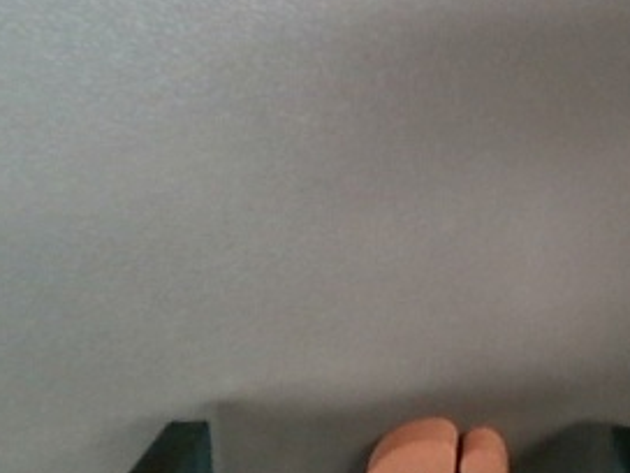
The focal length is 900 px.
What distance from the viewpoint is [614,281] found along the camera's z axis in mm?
147

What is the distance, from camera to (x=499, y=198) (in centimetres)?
14.7

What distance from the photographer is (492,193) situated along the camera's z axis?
14.7 cm

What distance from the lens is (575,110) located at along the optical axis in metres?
0.141

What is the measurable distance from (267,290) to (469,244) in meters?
0.036

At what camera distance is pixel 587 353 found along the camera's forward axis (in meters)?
0.151

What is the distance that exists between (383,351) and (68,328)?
5.6cm

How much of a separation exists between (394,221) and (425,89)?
23 mm

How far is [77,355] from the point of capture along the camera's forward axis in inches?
6.75

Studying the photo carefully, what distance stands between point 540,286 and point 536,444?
2.9cm

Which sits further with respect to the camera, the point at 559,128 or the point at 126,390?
the point at 126,390

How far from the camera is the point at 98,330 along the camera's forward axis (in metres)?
0.169

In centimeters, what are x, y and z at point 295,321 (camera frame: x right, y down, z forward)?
(-0.3, 1.4, 16.1)

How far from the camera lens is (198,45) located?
0.151m

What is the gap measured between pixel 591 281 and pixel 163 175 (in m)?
0.075

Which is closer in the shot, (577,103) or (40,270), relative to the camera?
(577,103)

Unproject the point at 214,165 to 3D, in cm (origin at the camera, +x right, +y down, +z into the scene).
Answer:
(-1.6, -1.2, 15.6)

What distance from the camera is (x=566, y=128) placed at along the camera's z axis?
142 millimetres

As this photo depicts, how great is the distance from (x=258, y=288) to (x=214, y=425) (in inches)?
1.07

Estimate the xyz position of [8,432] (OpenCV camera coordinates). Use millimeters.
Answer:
(-54, 35, 179)
